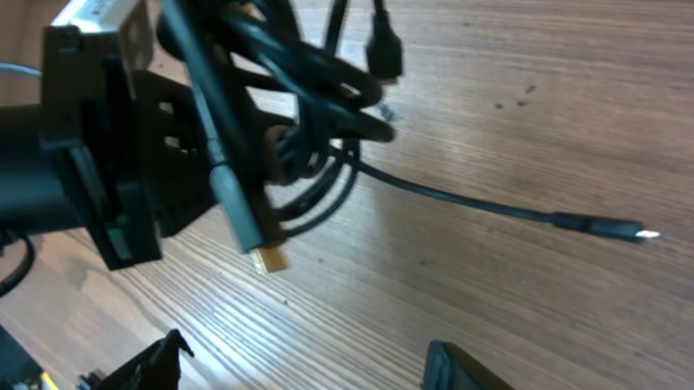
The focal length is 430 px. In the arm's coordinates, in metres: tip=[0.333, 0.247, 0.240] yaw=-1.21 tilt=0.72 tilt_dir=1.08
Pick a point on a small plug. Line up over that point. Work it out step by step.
Small plug: pixel (622, 230)
Spot straight below the gripper: (479, 280)
Error right in the picture ≈ 0.086 m
Error up in the picture ≈ 0.036 m
Picture right, in the arm's axes = (cos(yaw), sin(yaw)) = (cos(-1.21), sin(-1.21)) = (0.353, -0.936)
Picture up, in the arm's axes = (-sin(yaw), cos(yaw)) = (0.936, 0.353)
Move = error right * picture right + error up * picture up = 0.086 * (0.353, -0.936) + 0.036 * (0.936, 0.353) = (0.064, -0.068) m
Goal = tip + move = (0.333, 0.247) + (0.064, -0.068) = (0.397, 0.179) m
Distance to move = sqrt(0.064^2 + (-0.068)^2) = 0.093 m
Lined up to begin with (within 0.02 m)? 0.093 >= 0.02, so no
